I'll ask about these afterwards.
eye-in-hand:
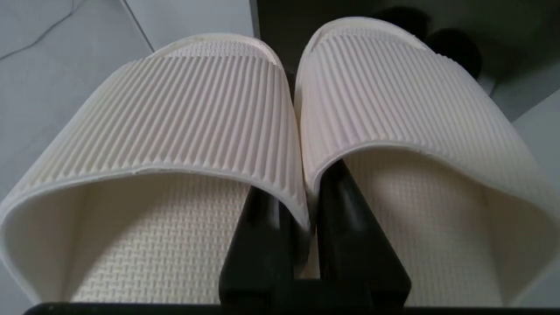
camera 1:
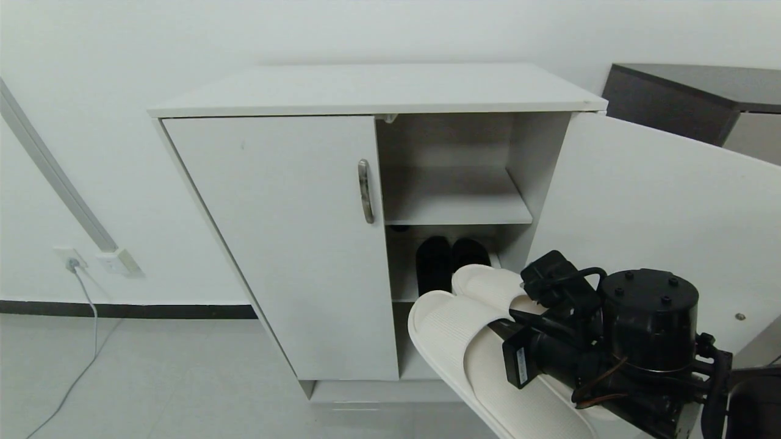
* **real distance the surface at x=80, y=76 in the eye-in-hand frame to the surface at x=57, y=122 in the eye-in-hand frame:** 19 centimetres
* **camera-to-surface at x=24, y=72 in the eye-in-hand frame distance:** 105 centimetres
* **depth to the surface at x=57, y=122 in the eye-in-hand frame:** 93 centimetres
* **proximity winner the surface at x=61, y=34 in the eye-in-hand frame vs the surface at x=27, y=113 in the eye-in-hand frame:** the surface at x=27, y=113 in the eye-in-hand frame
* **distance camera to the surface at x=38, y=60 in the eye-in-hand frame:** 108 centimetres
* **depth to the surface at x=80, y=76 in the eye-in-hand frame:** 102 centimetres
